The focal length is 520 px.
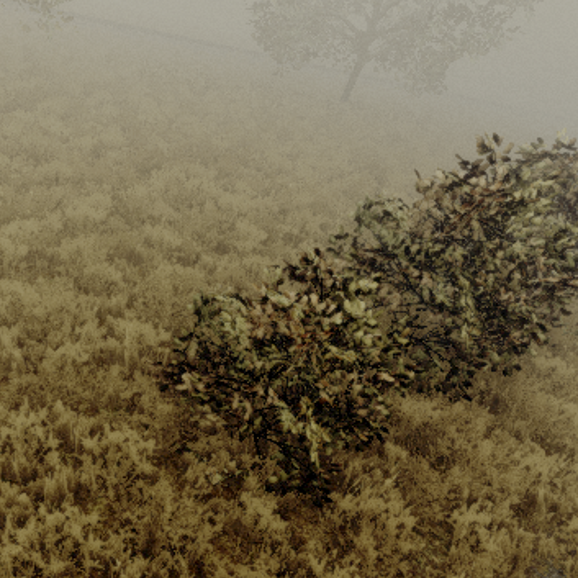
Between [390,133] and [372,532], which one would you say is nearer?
[372,532]

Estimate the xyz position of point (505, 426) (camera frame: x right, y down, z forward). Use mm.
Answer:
(2559, 1706, 6735)

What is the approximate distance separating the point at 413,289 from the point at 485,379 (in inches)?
84.9

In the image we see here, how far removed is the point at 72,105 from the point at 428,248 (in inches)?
490

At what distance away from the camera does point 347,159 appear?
18.2 meters

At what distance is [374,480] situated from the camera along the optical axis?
5.25m

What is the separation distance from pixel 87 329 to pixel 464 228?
416cm

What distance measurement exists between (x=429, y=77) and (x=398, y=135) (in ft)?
22.3

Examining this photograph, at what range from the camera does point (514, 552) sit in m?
4.81

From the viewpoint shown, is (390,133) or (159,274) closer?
(159,274)

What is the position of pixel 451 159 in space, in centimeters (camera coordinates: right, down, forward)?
(628, -507, 2332)

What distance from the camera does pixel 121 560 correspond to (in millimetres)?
3559

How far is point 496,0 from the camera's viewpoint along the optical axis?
2577cm

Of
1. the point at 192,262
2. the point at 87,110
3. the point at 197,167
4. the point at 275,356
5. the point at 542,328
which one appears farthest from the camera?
the point at 87,110

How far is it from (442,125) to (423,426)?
1126 inches

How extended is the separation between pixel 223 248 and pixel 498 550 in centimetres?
639

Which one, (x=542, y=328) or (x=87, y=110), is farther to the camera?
(x=87, y=110)

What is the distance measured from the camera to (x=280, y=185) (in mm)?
13075

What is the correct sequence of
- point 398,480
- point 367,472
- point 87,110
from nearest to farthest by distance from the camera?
point 398,480 → point 367,472 → point 87,110

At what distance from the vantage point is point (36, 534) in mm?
3268

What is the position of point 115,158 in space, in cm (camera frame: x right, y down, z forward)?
(-375, -277, 1107)

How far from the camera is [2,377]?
16.7ft

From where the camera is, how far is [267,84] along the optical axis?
2803 centimetres
